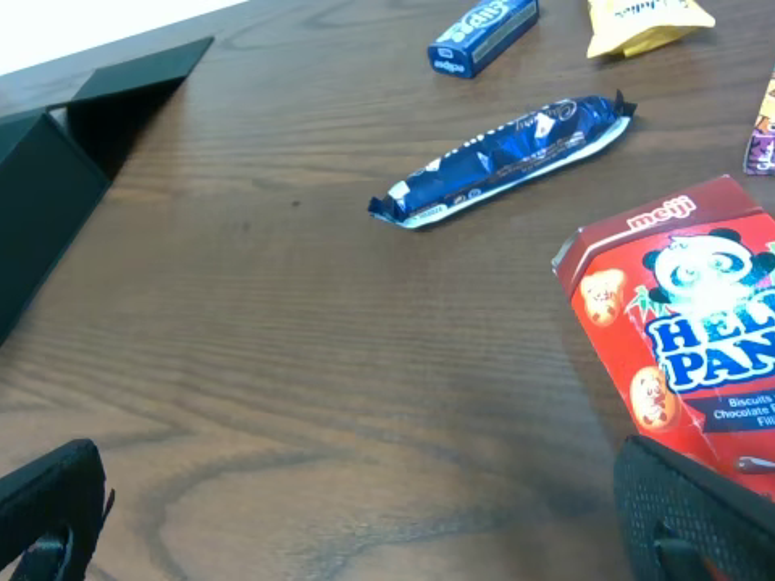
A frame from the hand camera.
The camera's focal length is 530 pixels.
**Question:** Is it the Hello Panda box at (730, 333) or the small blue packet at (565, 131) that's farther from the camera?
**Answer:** Farther: the small blue packet

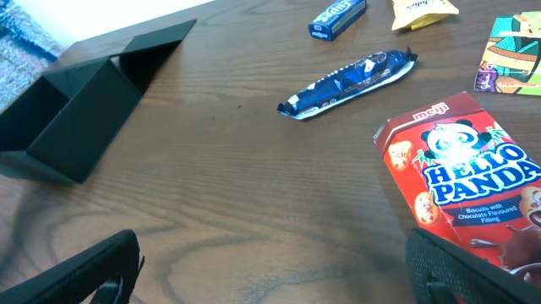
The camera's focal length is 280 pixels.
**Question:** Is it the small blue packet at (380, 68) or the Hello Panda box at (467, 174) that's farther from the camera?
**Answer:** Farther: the small blue packet

